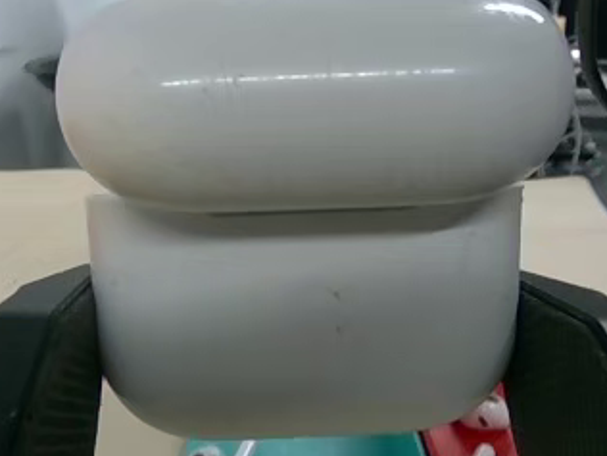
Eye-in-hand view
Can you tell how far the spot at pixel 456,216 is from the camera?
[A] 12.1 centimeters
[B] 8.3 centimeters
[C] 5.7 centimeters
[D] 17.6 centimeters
B

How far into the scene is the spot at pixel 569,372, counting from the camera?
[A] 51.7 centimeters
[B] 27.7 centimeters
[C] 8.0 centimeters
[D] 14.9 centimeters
C

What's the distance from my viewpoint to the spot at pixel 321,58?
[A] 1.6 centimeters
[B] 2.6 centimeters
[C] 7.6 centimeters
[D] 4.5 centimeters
C

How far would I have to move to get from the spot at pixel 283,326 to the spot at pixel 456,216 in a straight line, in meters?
0.023 meters

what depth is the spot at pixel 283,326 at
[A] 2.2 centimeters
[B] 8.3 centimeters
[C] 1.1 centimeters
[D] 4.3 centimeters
B

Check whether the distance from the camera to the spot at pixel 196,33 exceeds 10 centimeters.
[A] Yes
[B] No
B

